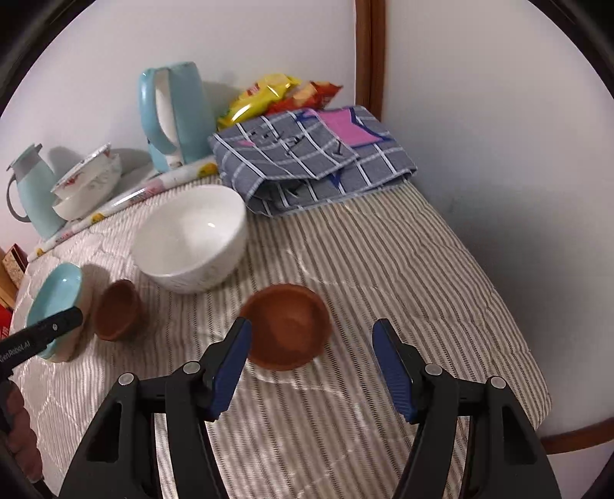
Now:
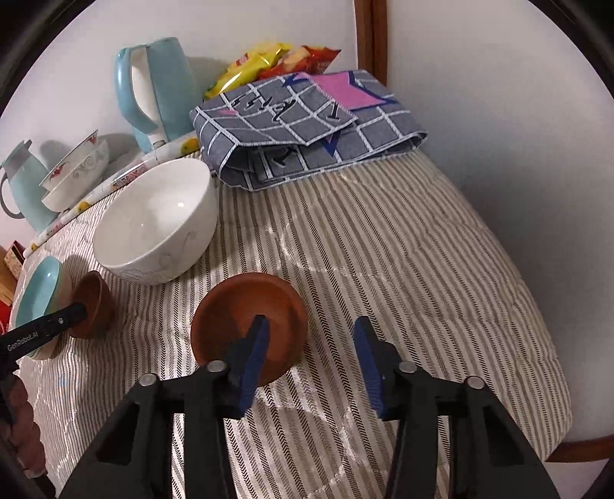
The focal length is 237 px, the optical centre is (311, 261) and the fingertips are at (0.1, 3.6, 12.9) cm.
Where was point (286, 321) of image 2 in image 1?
[311, 323]
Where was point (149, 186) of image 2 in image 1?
[181, 207]
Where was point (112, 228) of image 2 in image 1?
[149, 241]
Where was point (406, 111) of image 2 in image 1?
[399, 148]
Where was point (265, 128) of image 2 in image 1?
[281, 161]
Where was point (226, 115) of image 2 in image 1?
[245, 146]
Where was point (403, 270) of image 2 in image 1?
[397, 283]
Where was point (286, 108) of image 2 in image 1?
[297, 143]
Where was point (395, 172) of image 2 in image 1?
[389, 203]
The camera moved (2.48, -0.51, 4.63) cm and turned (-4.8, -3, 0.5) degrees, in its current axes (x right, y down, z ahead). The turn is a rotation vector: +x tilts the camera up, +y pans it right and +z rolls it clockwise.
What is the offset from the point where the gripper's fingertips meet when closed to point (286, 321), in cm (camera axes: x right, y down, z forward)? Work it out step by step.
Same point in image 1: (311, 323)
Lens distortion: small
Corrected for the turn = (311, 323) rotated by (4.8, 3, -0.5) degrees = (324, 302)
Parallax in x = 324 - 286 = 38 px
Pixels from centre = 324 - 311 = 13 px
Depth = (focal length × move right - pixels from centre × move ahead) / parallax = (237 × 2.48 - 13 × 4.63) / 38 = (587.76 - 60.19) / 38 = 527.57 / 38 = 13.9 cm
Right of the camera = (x - centre x) × depth / focal length = (286 - 311) × 13.9 / 237 = -1.5 cm
Down from the camera = (y - centre y) × depth / focal length = (321 - 261) × 13.9 / 237 = 3.5 cm
Offset = (right, down, depth) - fingertips = (-1.5, 3.5, 13.9) - (0.1, 3.6, 12.9) = (-1.6, -0.1, 1.0) cm
Between the fingers? maybe
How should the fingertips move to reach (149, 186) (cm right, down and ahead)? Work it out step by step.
Same point in image 1: (181, 207)
Lens distortion: too large to triangulate
Estimated depth ≈ 18.3 cm
Right of the camera ≈ -15.9 cm
Down from the camera ≈ -7.3 cm
Offset = (right, down, depth) - fingertips = (-15.9, -7.3, 18.3) - (0.1, 3.6, 12.9) = (-16.0, -10.9, 5.4) cm
Between the fingers? no
